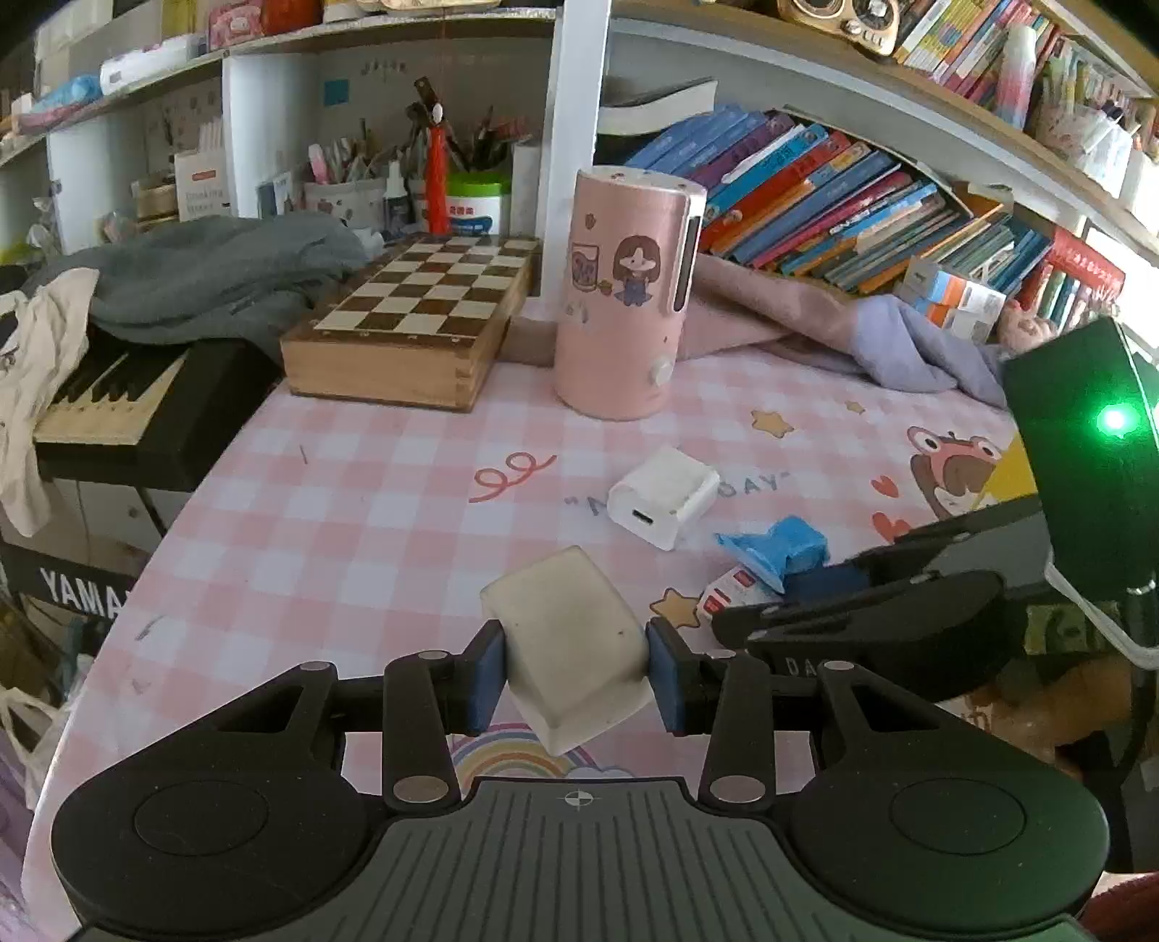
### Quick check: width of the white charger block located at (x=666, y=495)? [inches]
Close to 2 inches.

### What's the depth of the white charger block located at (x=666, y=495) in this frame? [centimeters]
Somewhere near 28 centimeters.

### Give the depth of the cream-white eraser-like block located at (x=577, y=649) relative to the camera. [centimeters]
Roughly 14 centimeters from the viewpoint.

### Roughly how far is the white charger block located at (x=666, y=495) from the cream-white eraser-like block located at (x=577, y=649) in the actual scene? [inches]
That's roughly 6 inches.

